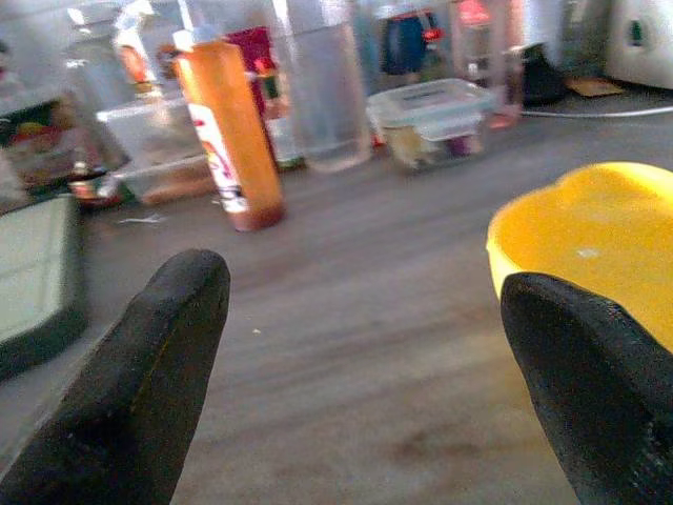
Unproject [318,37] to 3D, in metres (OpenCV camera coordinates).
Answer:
(-0.021, -0.226, 0.449)

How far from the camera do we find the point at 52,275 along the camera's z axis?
14.65 inches

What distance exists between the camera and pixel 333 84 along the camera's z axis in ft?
1.551

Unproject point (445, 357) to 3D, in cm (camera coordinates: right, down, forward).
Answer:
(5.6, 5.5, 22.2)

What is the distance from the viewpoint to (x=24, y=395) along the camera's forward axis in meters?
0.264

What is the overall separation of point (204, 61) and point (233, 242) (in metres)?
0.160

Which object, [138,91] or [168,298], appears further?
[138,91]

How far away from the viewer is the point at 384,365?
0.742 feet

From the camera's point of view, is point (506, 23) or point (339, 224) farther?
point (506, 23)

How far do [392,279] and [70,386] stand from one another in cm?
25.0

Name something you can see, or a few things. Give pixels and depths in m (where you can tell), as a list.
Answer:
- orange squeeze bottle [229,138]: 0.361 m
- lidded clear plastic container [436,117]
- tall clear bottle [321,85]

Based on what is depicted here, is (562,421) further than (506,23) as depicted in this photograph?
No

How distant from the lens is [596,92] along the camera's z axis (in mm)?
530

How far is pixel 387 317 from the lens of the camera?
26.1 cm

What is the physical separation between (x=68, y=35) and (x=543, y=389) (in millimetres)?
756

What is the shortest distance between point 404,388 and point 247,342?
106mm

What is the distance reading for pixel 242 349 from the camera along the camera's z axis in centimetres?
26.1

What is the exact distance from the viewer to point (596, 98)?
0.527 m
